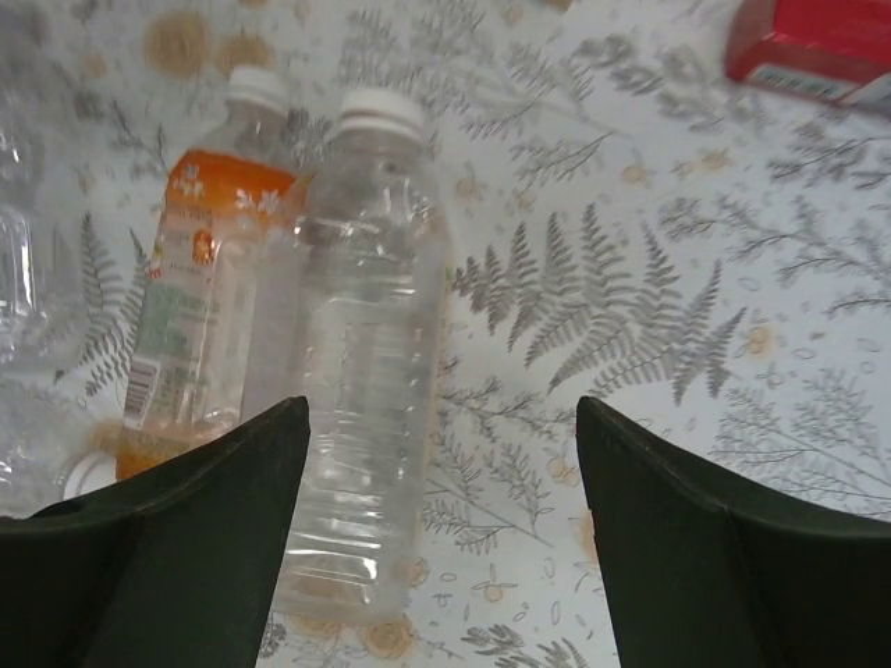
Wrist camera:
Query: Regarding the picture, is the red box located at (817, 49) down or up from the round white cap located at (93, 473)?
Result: Up
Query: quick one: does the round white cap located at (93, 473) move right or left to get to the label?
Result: Right
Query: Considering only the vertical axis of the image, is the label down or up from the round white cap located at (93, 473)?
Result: Up
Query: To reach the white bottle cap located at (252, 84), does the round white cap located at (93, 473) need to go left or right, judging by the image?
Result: Right
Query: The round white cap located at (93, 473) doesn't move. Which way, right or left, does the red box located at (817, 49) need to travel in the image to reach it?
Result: Left
